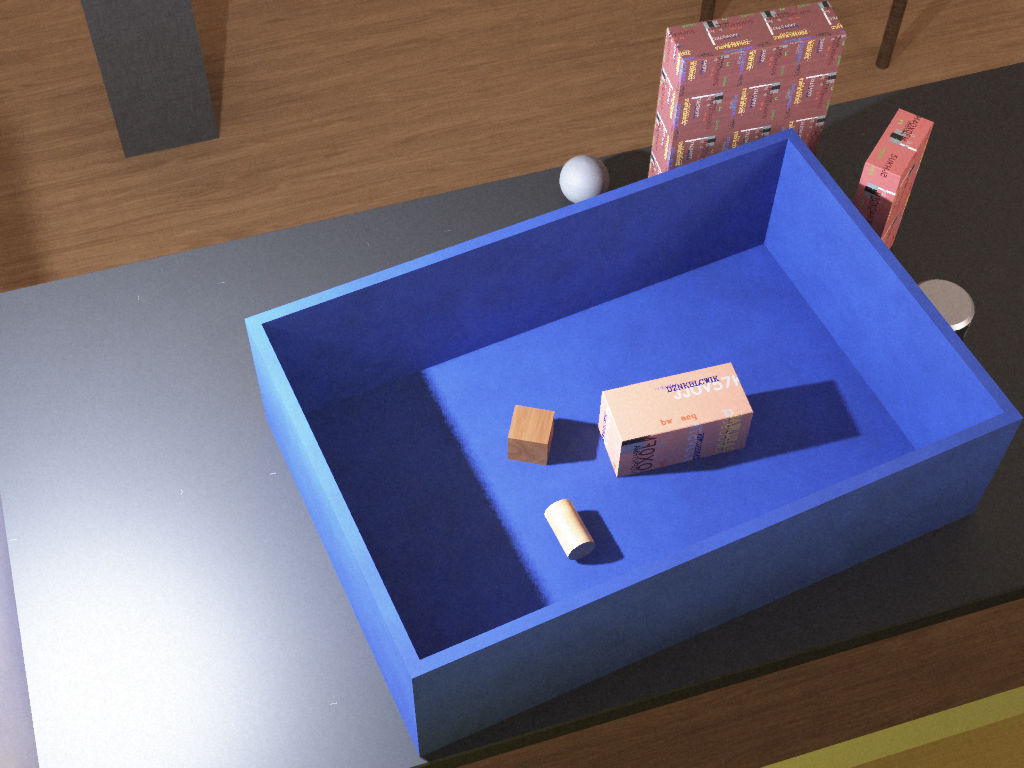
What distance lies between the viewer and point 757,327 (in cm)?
162.2

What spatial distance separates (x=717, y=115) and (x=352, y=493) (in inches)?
20.95

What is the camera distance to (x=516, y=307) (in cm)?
157.2

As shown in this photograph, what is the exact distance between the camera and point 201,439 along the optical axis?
1535 mm

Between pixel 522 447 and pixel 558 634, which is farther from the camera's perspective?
pixel 522 447

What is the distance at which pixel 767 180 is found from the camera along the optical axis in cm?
159.6

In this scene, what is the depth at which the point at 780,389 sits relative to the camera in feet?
5.170

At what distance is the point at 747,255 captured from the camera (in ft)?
5.513

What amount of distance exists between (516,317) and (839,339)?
346mm

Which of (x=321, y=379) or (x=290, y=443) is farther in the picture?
(x=321, y=379)

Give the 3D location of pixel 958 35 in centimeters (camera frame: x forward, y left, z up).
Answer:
(321.3, -95.5, 74.6)

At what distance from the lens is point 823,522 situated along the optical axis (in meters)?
1.338

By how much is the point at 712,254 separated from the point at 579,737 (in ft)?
3.096

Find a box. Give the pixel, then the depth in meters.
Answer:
(892,173), 1.499 meters

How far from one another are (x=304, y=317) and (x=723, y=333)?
0.465 metres

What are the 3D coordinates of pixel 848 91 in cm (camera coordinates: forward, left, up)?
(311.2, -69.7, 60.6)

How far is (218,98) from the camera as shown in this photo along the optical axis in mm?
3077

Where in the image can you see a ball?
(584, 178)

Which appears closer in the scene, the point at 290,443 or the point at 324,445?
the point at 290,443
